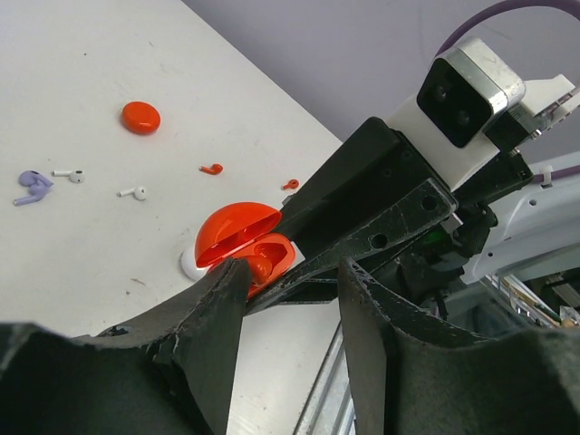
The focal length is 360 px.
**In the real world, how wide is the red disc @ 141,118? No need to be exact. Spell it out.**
two inches

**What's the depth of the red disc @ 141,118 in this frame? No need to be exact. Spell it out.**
eighteen inches

